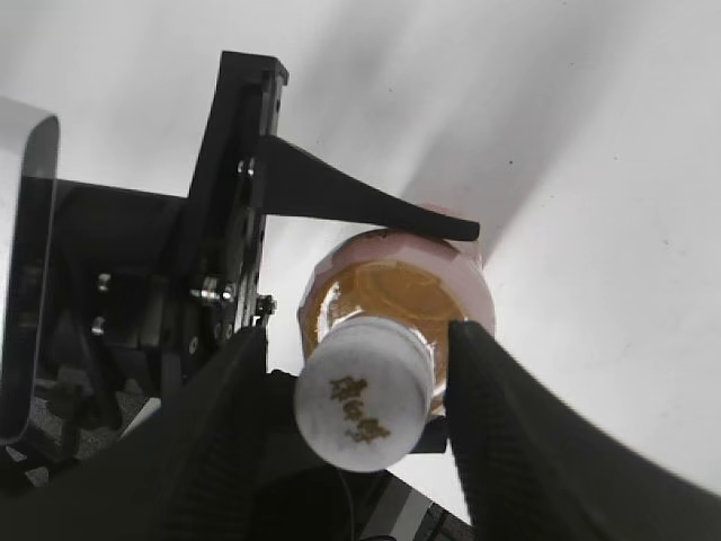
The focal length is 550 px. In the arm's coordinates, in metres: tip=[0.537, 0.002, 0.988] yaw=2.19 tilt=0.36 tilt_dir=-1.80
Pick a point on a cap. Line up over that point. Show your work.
Cap: at (363, 407)
Spot straight below the gripper: (357, 365)
Error right in the picture ≈ 0.003 m
Error up in the picture ≈ -0.007 m
Picture right, in the arm's axes = (cos(yaw), sin(yaw)) = (cos(2.19), sin(2.19)) = (-0.580, 0.814)
Picture up, in the arm's axes = (-sin(yaw), cos(yaw)) = (-0.814, -0.580)
Move = error right × picture right + error up × picture up = 0.003 × (-0.580, 0.814) + (-0.007) × (-0.814, -0.580) = (0.004, 0.007) m
Target = tip + move = (0.537, 0.002) + (0.004, 0.007) = (0.541, 0.009) m
Distance to move = √(0.004² + 0.007²) = 0.008 m
Lined up before the move (within 0.02 m)? 0.008 < 0.02, so yes
